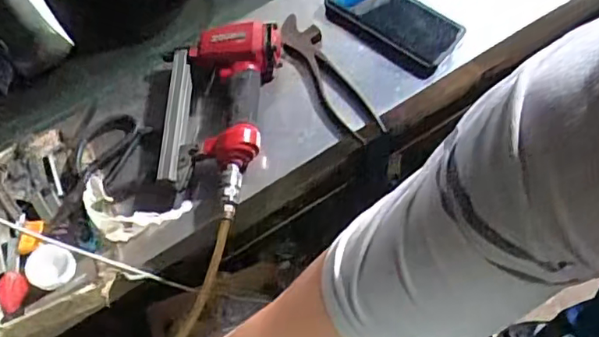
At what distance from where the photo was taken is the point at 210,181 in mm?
668

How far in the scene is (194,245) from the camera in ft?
2.19

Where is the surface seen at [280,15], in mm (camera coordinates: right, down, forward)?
(-25, -204, 773)

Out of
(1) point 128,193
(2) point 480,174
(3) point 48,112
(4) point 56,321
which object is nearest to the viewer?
(2) point 480,174

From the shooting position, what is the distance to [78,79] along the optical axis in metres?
0.78

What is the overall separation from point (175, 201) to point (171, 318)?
1.630 ft

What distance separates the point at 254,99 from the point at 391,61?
18.0cm

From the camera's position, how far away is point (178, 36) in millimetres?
816

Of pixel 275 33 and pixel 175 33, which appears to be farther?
pixel 175 33

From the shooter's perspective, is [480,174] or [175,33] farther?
[175,33]

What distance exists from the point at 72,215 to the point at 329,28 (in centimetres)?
39.7

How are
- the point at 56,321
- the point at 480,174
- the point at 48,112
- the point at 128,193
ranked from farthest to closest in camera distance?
1. the point at 48,112
2. the point at 128,193
3. the point at 56,321
4. the point at 480,174

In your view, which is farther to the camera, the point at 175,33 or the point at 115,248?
the point at 175,33

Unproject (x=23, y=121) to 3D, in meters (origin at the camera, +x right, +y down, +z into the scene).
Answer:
(-0.352, -0.061, 0.740)

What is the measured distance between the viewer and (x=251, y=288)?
1117mm

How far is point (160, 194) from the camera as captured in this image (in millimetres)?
678

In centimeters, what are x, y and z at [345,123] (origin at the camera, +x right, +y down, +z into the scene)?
(5.6, -5.5, 70.5)

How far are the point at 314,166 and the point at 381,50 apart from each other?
177mm

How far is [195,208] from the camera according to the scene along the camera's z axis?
0.67 meters

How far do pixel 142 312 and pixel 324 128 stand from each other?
0.58 m

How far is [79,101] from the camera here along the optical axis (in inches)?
29.86

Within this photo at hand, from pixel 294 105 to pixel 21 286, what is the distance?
367mm

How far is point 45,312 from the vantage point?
1.947 ft
